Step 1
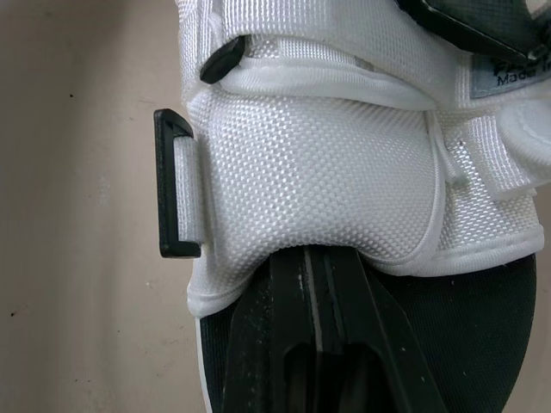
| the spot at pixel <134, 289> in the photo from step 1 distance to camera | 4.2 inches. |
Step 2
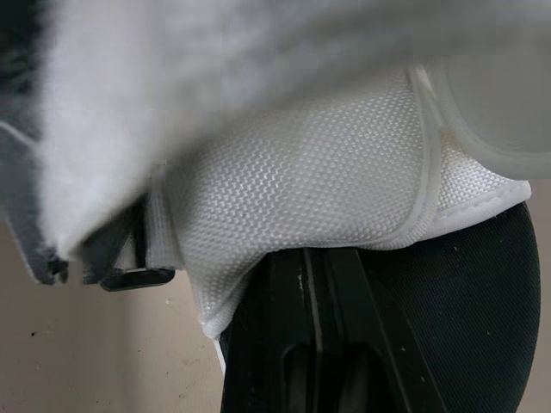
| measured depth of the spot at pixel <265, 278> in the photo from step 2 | 2.7 inches. |
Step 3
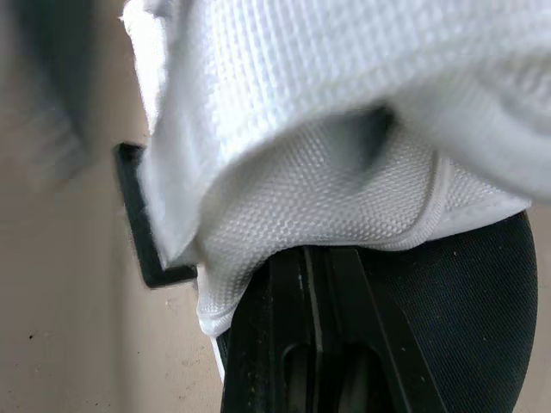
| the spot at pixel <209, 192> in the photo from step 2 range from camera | 2.6 inches. |
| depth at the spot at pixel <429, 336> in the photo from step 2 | 3.5 inches. |
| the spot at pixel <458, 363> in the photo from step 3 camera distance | 3.5 inches. |
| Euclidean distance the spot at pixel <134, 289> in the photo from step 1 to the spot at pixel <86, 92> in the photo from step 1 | 3.4 inches. |
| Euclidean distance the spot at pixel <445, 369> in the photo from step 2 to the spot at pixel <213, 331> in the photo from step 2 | 2.4 inches. |
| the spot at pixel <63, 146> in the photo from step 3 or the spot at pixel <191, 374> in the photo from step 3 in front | The spot at pixel <191, 374> in the photo from step 3. |
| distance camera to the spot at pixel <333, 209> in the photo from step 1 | 2.7 inches. |
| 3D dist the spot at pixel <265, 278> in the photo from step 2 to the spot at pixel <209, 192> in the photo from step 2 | 0.8 inches. |
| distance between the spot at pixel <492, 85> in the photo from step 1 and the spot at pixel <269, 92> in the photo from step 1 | 2.2 inches. |
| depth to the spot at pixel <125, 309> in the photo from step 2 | 4.2 inches. |
